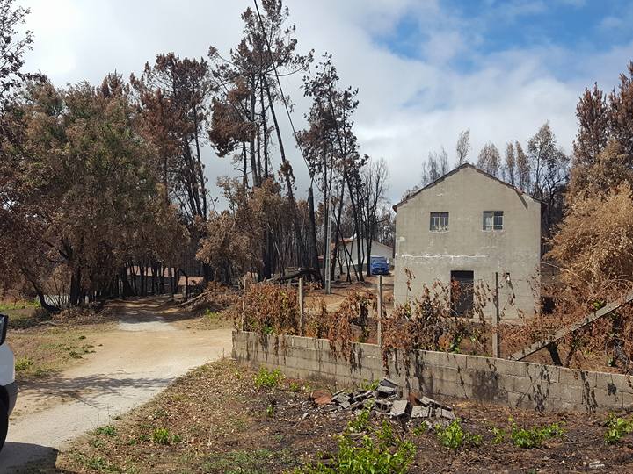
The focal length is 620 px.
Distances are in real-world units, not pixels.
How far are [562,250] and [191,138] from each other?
90.5ft

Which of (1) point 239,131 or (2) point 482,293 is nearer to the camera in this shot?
(2) point 482,293

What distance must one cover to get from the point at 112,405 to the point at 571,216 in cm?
2473

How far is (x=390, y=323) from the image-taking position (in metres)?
10.6

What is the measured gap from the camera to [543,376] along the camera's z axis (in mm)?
8874

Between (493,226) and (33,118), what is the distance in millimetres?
22297

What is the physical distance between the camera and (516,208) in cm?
3029

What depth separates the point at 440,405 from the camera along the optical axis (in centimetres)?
885

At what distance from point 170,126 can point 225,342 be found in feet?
86.9

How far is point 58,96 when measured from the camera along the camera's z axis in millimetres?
29314

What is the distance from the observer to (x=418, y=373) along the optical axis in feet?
33.5

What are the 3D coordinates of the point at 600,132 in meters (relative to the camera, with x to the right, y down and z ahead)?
(21.07, -7.76, 47.35)

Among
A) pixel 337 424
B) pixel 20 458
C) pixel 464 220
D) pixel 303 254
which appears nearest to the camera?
pixel 20 458

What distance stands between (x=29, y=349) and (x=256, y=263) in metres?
21.3

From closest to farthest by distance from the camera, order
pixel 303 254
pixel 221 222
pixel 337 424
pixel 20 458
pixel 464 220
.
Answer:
pixel 20 458
pixel 337 424
pixel 464 220
pixel 221 222
pixel 303 254

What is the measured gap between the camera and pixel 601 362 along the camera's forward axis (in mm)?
9035

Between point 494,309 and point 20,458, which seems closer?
point 20,458

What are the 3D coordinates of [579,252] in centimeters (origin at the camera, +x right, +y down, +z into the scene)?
(1177, 69, 2843)

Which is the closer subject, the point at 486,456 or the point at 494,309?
the point at 486,456

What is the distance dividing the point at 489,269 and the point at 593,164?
16537 mm

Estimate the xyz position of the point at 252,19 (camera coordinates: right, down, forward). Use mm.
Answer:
(-4219, -14357, 40572)

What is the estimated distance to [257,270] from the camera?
39655 millimetres

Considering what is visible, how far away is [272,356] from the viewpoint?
512 inches
